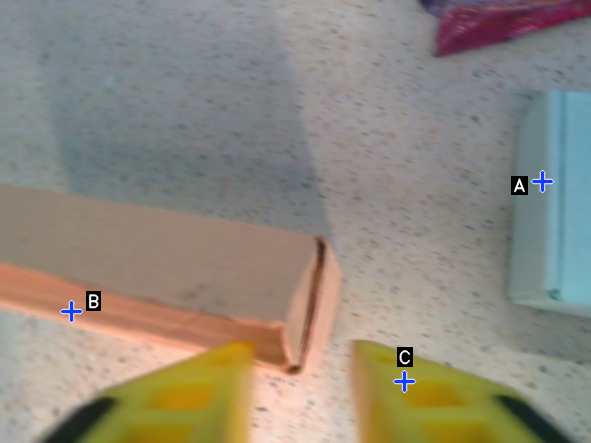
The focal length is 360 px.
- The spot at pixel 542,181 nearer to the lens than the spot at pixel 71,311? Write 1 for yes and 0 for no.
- 0
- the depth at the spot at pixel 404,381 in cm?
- 7.0 centimeters
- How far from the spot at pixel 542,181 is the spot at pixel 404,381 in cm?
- 14.7 centimeters
